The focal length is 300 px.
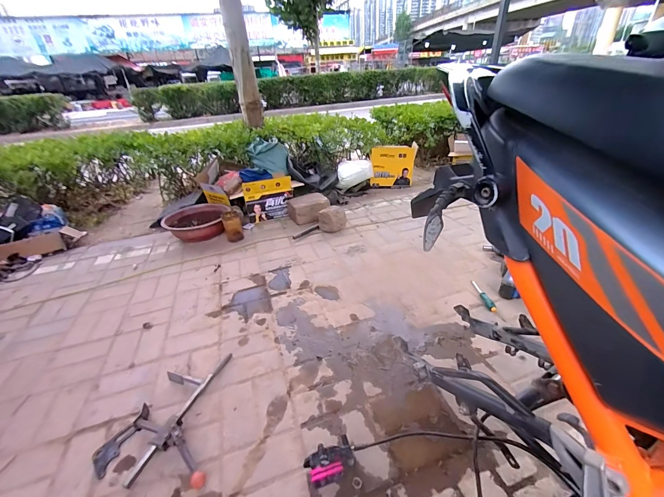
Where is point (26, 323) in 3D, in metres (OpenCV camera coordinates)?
(-1.130, 0.277, 1.100)

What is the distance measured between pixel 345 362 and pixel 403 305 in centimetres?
35.0

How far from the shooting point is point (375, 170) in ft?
7.67

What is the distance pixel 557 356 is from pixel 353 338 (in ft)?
2.47

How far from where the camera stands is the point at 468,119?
32.0 cm

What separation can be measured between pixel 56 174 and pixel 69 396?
160.1 centimetres

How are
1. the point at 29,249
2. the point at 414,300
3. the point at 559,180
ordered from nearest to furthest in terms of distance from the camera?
the point at 559,180
the point at 414,300
the point at 29,249

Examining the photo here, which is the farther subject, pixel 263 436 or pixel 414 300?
pixel 414 300

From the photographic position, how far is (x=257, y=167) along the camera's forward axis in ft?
6.51

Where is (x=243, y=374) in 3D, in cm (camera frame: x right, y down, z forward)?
(-27.4, 39.0, 92.4)

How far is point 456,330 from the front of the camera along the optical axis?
1.05m

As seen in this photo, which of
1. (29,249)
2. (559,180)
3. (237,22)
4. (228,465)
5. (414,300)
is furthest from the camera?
(237,22)

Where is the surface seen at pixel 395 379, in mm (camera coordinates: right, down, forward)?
(191, 392, 887)

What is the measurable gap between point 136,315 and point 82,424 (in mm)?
440

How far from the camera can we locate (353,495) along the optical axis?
0.64 m

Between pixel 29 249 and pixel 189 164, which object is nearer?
pixel 29 249

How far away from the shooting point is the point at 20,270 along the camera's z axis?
135.9 cm

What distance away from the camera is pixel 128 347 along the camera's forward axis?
103.2 cm

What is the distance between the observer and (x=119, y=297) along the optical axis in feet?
4.18

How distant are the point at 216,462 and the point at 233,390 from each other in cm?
19.5

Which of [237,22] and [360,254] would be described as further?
[237,22]

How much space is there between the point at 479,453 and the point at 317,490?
0.38 meters

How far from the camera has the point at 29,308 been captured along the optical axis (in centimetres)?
118.1
